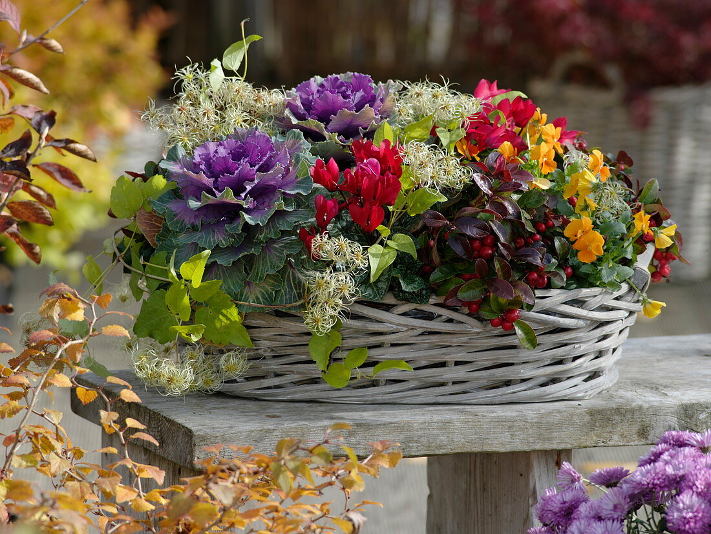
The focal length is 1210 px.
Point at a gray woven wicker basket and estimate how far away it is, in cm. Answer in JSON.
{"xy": [452, 350], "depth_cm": 130.2}
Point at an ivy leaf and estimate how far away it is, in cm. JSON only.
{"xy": [222, 321], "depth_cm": 128.6}
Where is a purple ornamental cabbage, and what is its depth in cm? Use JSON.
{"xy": [236, 180], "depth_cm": 128.0}
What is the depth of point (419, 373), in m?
1.313
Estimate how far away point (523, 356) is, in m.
1.315
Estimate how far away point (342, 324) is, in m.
1.289
